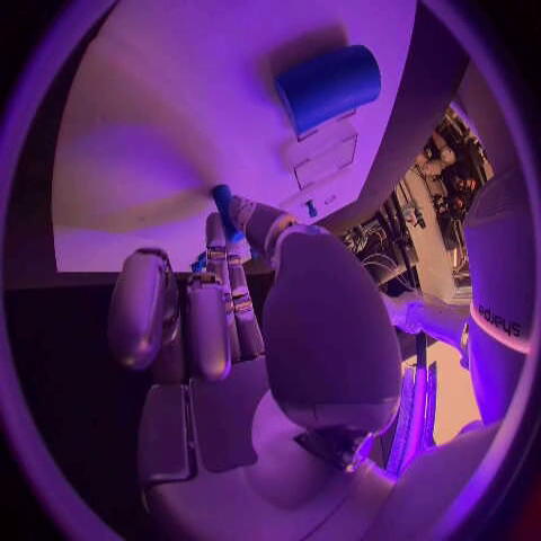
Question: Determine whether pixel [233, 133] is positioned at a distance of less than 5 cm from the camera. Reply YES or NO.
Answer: NO

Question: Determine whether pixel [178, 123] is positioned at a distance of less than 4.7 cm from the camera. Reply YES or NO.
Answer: NO

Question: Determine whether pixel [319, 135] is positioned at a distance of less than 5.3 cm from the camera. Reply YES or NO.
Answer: NO

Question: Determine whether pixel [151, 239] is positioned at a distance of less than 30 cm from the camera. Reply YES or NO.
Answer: YES

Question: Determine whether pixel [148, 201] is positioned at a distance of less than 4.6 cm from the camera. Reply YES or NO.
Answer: NO

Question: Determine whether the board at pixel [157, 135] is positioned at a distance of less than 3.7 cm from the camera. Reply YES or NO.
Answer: NO

